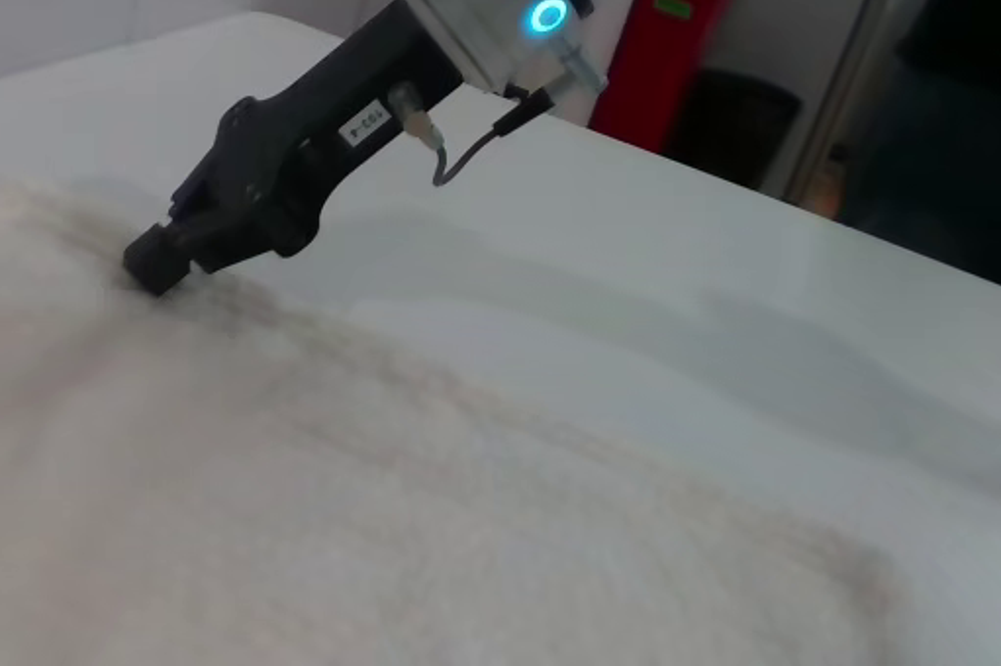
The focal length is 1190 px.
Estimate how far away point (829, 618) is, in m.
0.386
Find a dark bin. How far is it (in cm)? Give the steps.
Pixel: (741, 128)
Edge pixels: (682, 104), (783, 146)
Apparent size = sqrt((783 - 682)^2 + (146 - 104)^2) = 109 px
Physical size ≈ 23.4 cm
Depth = focal length * physical size / apparent size = 1190 * 23.4 / 109 = 255.5 cm
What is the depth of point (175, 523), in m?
0.351
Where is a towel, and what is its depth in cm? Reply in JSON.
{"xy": [239, 492], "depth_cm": 37.0}
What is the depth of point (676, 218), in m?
0.702
